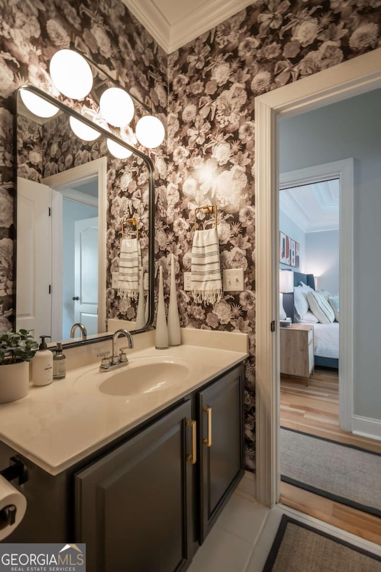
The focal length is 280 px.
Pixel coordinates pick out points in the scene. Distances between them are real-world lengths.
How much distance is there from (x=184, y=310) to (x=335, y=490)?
1.35m

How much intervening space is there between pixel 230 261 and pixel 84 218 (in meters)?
0.80

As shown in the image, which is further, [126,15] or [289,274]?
[289,274]

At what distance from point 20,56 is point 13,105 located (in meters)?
0.20

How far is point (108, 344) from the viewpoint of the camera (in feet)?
4.67

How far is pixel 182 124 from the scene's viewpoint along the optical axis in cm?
179

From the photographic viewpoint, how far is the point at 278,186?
5.03ft

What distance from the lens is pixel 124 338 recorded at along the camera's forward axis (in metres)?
1.53

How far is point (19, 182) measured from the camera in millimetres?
1081

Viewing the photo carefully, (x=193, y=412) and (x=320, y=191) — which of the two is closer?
(x=193, y=412)

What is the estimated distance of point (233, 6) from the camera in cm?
155

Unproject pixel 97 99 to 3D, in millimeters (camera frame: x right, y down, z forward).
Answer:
(-466, -937, 1397)

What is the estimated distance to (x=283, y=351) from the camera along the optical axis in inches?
129

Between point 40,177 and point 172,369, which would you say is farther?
point 172,369

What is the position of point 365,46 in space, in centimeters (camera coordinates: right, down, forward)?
(78, -106, 123)

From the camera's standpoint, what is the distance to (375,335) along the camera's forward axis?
220 cm

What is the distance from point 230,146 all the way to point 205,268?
71cm

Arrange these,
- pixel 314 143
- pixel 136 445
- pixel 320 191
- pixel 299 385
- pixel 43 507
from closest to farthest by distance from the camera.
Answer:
pixel 43 507, pixel 136 445, pixel 314 143, pixel 299 385, pixel 320 191

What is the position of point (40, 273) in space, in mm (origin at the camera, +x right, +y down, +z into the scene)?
(-625, -53, 1159)

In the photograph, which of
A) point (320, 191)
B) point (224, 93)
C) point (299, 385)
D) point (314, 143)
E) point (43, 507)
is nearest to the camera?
point (43, 507)

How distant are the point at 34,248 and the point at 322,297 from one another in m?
4.46

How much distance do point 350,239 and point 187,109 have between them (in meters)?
1.58

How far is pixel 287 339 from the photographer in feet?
10.6
